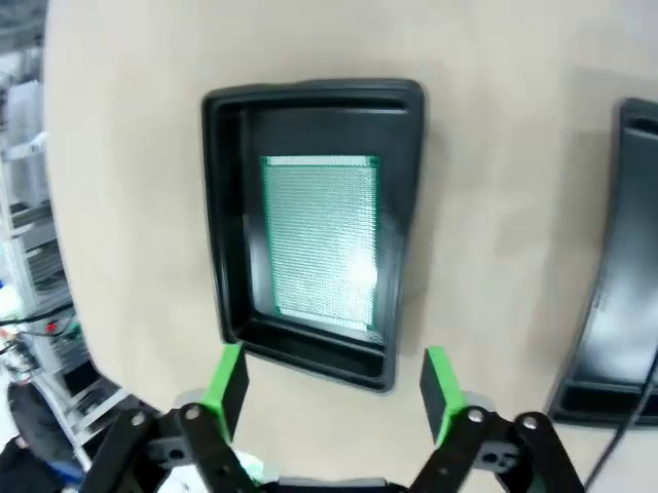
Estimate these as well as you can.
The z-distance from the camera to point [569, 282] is 184 millimetres.
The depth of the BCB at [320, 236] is 244 millimetres.
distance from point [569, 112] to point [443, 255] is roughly 111 millimetres
